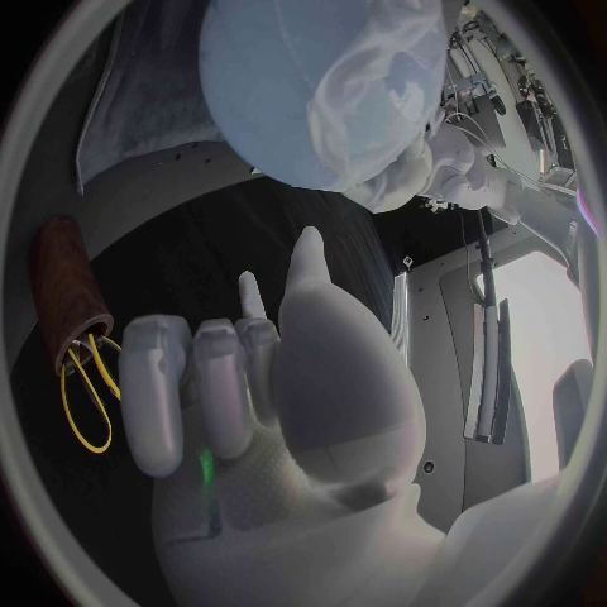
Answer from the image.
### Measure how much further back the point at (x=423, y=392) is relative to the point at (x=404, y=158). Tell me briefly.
114.2 centimeters farther.

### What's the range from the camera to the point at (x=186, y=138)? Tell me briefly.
Maybe 14.5 centimeters.

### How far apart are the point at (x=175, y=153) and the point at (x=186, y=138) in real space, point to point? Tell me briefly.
Best guess: 2.5 centimeters.

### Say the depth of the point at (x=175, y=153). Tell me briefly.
The depth is 15.4 centimeters.

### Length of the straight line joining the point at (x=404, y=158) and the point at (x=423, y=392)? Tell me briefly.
Approximately 178.3 centimeters.

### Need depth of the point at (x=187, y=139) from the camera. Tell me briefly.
Somewhere near 14.8 centimeters.

